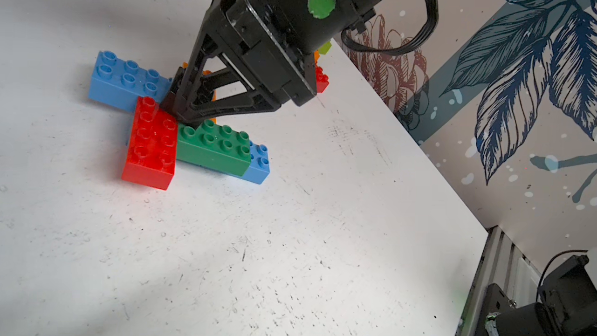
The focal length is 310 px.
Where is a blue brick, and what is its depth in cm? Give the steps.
Location: (124, 82)
Opposite edges: (120, 108), (136, 63)
Size in the image = sqrt((136 - 120)**2 + (108 - 63)**2) = 48 px
Actual size ~ 3.7 cm
Depth = focal length * actual size / size in the image = 310 * 3.7 / 48 = 23.9 cm
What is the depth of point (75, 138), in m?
0.235
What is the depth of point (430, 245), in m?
0.451
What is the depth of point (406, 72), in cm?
66.3
